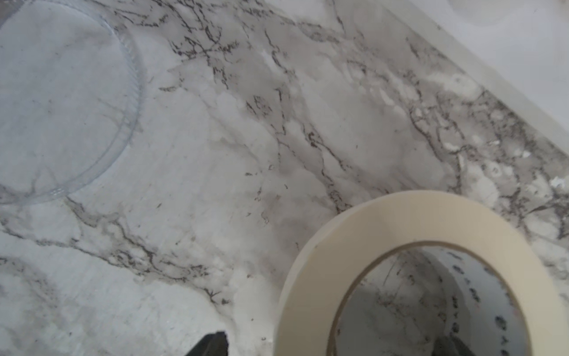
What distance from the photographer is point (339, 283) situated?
0.345 feet

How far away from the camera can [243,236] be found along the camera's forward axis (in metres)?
0.18

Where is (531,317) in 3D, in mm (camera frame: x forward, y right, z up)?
(103, 96, -51)

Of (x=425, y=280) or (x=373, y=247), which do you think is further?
(x=425, y=280)

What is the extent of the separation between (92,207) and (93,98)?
0.193 ft

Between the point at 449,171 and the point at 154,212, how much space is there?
7.18 inches

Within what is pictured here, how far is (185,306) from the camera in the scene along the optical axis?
0.569 feet

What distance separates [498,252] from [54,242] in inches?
8.52

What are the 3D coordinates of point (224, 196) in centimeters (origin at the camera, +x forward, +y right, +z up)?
(18.2, -3.3, -1.0)

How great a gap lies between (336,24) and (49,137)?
0.591ft

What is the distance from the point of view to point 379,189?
183mm

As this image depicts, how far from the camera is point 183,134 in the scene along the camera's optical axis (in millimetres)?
187

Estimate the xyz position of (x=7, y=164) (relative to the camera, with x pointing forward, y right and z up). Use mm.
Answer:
(184, -145, 7)

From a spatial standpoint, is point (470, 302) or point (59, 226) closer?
point (470, 302)

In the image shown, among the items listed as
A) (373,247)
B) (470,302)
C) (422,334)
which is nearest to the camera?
(373,247)

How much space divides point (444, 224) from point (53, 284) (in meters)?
0.20

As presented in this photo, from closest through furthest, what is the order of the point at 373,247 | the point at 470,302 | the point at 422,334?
the point at 373,247
the point at 470,302
the point at 422,334

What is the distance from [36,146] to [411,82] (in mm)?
225

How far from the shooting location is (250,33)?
0.648 ft

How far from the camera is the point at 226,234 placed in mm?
179

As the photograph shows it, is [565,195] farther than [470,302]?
Yes

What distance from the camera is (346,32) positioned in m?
0.20

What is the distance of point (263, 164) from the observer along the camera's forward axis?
0.607 feet
